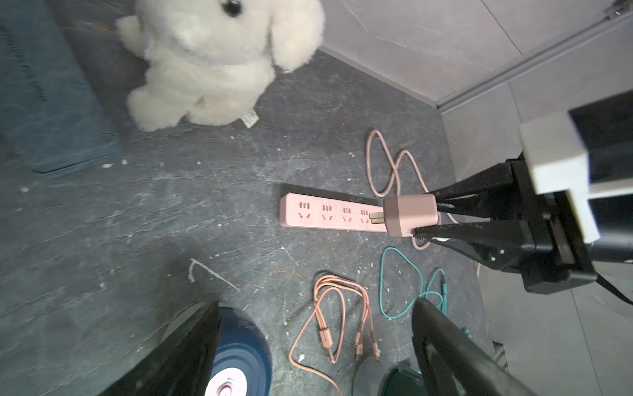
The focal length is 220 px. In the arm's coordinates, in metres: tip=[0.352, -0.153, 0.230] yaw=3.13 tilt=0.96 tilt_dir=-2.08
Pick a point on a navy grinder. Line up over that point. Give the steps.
Navy grinder: pixel (240, 356)
Spot straight below the gripper: (214, 286)
Gap right in the picture ≈ 0.002 m
Gap up in the picture ≈ -0.040 m
Picture right, in the arm's axes = (cos(yaw), sin(yaw)) = (cos(3.13), sin(3.13)) = (-1.000, 0.012)
Picture up, in the arm's axes = (-sin(yaw), cos(yaw)) = (-0.012, -1.000)
Move = gap right · picture right + gap up · picture up = 0.002 · (-1.000, 0.012) + (-0.040) · (-0.012, -1.000) = (-0.002, 0.040) m
Goal = tip + move = (0.352, -0.153) + (-0.002, 0.040) = (0.350, -0.113) m
Length of the move = √((-0.002)² + 0.040²) = 0.040 m
Lined up to begin with (within 0.02 m)? 0.040 ≥ 0.02, so no
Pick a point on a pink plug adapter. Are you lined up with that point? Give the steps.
Pink plug adapter: pixel (409, 214)
Spot straight below the gripper: (214, 286)
Gap right in the picture ≈ 0.118 m
Gap up in the picture ≈ 0.061 m
Picture right, in the arm's axes = (cos(yaw), sin(yaw)) = (cos(3.13), sin(3.13)) = (-1.000, 0.012)
Picture up, in the arm's axes = (-sin(yaw), cos(yaw)) = (-0.012, -1.000)
Move = gap right · picture right + gap up · picture up = 0.118 · (-1.000, 0.012) + 0.061 · (-0.012, -1.000) = (-0.119, -0.060) m
Goal = tip + move = (0.352, -0.153) + (-0.119, -0.060) = (0.233, -0.213) m
Length of the move = √((-0.119)² + (-0.060)²) = 0.133 m
Lined up (within 0.02 m)? 0.133 ≥ 0.02, so no
